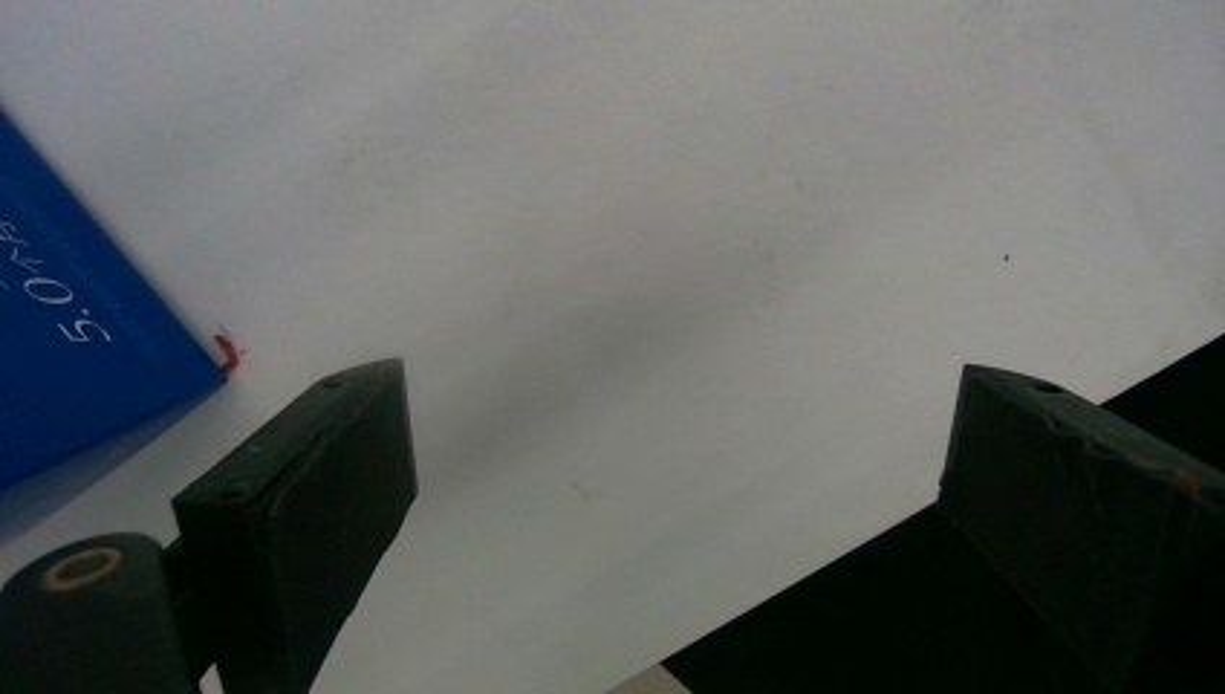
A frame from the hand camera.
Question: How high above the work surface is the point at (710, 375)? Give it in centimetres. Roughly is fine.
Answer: 0

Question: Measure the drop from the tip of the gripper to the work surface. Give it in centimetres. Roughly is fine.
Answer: 6

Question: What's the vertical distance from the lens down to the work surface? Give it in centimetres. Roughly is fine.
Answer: 17

